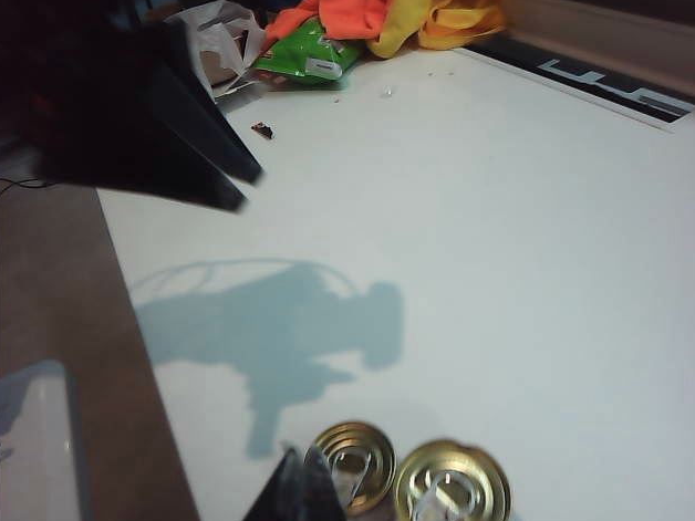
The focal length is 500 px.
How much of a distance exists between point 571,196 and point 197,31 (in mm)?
570

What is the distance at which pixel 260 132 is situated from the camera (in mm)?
693

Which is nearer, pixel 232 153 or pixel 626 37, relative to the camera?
pixel 232 153

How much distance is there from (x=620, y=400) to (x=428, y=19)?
2.138 ft

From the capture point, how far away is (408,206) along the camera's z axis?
20.00 inches

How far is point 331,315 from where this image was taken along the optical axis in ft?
1.383

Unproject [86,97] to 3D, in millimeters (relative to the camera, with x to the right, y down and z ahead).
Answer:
(-100, -63, 196)

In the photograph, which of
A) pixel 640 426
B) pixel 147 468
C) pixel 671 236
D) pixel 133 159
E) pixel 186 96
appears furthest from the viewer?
pixel 671 236

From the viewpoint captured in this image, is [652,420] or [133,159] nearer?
[133,159]

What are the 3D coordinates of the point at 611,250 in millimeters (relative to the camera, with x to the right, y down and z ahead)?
(217, -8, 413)

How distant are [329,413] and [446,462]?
0.424 feet

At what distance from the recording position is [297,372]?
38.7 centimetres

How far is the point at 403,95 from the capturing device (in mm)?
689

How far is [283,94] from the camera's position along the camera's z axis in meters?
0.770

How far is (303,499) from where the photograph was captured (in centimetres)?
9.0

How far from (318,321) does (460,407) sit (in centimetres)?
13.8

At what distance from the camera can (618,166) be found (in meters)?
0.490
